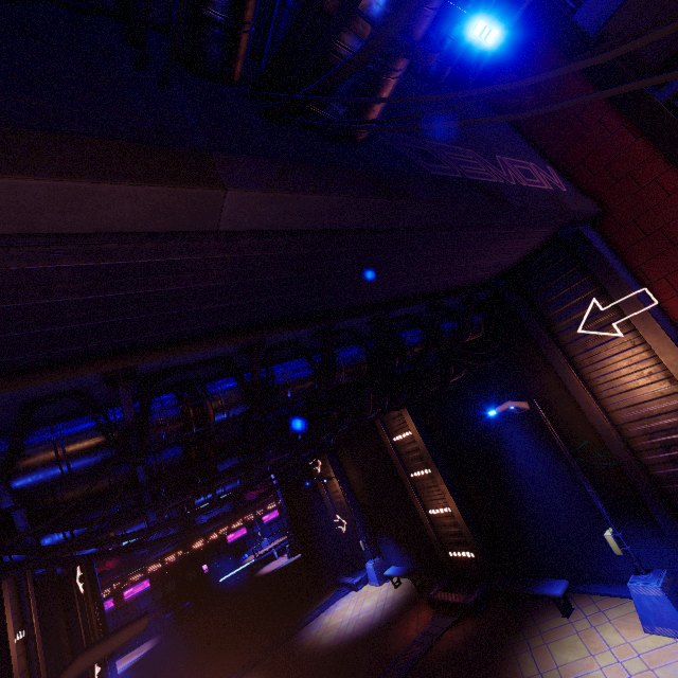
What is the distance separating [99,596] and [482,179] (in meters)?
31.6

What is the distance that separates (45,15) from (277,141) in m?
2.50

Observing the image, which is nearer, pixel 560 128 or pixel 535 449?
pixel 560 128

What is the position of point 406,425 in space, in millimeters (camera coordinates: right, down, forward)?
(2975, 3818, 14992)

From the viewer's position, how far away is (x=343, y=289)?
6.03 m

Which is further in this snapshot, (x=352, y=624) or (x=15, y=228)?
(x=352, y=624)

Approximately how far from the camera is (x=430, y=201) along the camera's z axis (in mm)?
4590

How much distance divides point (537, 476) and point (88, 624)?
19.5 meters

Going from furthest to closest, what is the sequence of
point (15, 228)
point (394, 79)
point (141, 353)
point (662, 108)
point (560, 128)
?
point (560, 128)
point (662, 108)
point (141, 353)
point (394, 79)
point (15, 228)

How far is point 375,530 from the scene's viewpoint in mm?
19641

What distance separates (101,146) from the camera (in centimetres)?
261

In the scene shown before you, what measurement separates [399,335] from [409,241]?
153 inches

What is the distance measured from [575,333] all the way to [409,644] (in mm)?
11897

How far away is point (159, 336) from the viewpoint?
4750 millimetres

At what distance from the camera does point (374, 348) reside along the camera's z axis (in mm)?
8328

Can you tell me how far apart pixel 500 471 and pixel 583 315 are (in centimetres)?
649

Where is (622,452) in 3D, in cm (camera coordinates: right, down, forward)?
(712, 286, 852)

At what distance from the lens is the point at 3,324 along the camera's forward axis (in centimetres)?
332

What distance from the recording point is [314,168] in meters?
3.74

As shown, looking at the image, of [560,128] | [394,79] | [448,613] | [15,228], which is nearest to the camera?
[15,228]

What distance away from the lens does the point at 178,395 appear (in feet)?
19.1

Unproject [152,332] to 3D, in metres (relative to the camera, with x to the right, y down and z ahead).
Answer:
(-2.52, -0.09, 4.57)

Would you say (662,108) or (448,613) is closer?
(662,108)
